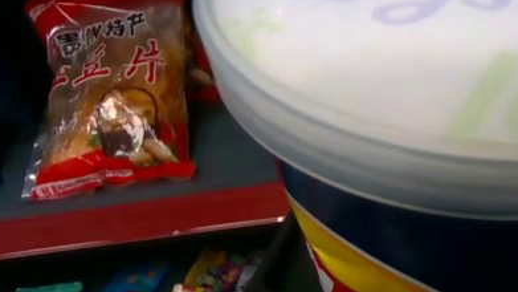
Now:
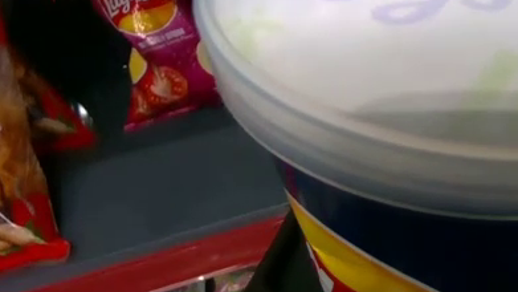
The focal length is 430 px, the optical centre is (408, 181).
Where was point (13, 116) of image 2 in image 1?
[176, 59]
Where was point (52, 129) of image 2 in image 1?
[200, 79]
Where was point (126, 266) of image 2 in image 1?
[236, 191]
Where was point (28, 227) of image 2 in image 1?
[168, 145]
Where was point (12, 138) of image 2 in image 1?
[171, 75]
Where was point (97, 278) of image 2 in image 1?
[211, 197]
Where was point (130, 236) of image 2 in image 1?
[244, 168]
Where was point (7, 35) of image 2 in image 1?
out of view
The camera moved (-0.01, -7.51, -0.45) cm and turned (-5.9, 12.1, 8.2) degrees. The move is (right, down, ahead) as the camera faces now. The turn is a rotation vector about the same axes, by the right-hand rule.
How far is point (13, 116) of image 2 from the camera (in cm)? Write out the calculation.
In image 1: (176, 59)
Lens distortion: too large to triangulate
Depth: about 39.7 cm
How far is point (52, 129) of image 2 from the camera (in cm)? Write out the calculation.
In image 1: (200, 79)
Lens distortion: too large to triangulate
Depth: about 46.0 cm
